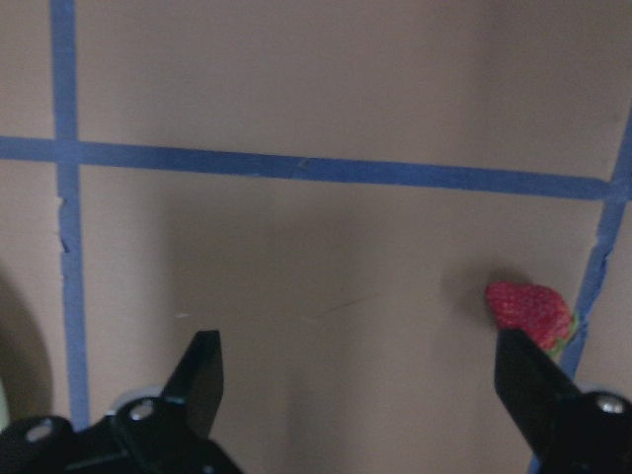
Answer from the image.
farther one between the surface at (x=400, y=122) and the surface at (x=481, y=441):
The surface at (x=481, y=441)
depth offset the surface at (x=84, y=42) relative to the surface at (x=550, y=400):
7 cm
the surface at (x=527, y=148) depth:
20 cm
real distance the surface at (x=481, y=441) to the surface at (x=203, y=108):
21 cm
estimated 3D distance, the surface at (x=550, y=400) to the surface at (x=617, y=80):
15 cm
the surface at (x=617, y=80) z-depth:
19 cm
measured depth of the surface at (x=203, y=108):
19 cm
